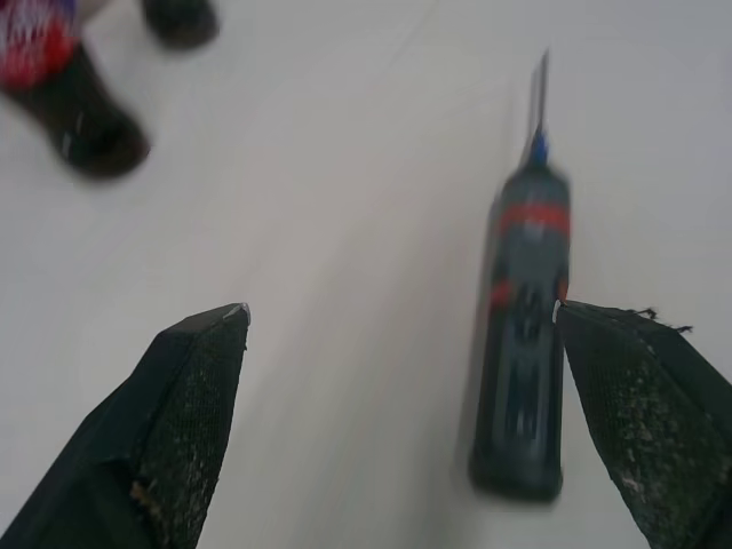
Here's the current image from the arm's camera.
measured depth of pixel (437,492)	18.2 cm.
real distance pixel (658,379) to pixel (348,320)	16.6 cm.
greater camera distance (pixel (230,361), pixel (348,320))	Pixel (348,320).
